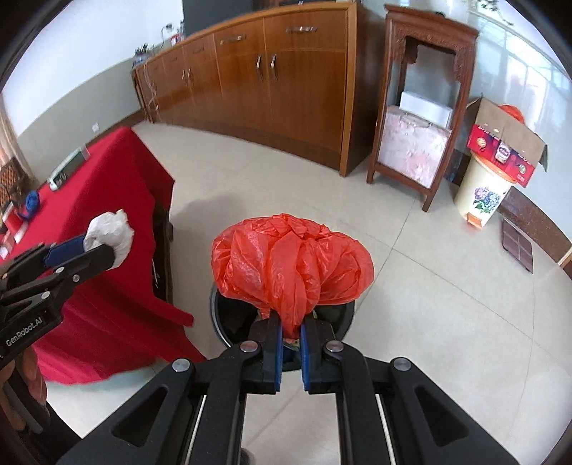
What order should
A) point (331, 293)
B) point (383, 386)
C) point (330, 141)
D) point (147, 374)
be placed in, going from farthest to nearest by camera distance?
point (330, 141)
point (147, 374)
point (331, 293)
point (383, 386)

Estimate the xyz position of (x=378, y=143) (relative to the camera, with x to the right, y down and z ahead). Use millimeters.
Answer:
(354, -407, 748)

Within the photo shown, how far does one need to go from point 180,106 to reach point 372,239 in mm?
1728

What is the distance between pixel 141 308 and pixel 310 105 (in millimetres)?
911

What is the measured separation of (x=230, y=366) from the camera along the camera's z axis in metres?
0.064

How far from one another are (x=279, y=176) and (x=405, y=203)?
1.867ft

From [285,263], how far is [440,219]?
0.926 m

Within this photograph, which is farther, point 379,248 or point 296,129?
point 296,129

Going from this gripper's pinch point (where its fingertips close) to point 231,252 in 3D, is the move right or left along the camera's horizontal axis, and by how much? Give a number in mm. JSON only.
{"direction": "left", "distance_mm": 32}

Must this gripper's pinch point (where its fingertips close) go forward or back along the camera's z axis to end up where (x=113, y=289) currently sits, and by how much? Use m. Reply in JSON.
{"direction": "forward", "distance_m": 0.117}

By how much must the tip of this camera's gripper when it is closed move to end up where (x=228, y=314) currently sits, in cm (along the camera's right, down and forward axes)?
(-11.4, 9.0, 25.8)

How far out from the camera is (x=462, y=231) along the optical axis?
719 mm

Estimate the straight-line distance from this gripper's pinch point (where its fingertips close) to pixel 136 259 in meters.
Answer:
0.405

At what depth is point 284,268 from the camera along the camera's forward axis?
0.103m

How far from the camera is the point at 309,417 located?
1.325ft

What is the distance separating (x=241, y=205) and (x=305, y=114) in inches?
19.17

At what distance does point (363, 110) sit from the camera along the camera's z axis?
753 mm

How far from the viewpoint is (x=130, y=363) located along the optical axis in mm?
382

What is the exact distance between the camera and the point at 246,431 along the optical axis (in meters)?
0.384

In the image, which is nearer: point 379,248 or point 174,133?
point 379,248

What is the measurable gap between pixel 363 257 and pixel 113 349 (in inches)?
20.43

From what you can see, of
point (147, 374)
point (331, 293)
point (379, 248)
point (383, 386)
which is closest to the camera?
point (383, 386)

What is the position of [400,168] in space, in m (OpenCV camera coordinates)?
(0.457, -0.321, 0.774)

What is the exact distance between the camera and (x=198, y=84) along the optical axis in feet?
3.431

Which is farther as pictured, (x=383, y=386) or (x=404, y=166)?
(x=404, y=166)

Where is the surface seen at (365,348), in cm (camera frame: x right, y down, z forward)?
(19.9, 26.6, 50.2)

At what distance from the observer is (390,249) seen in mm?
688
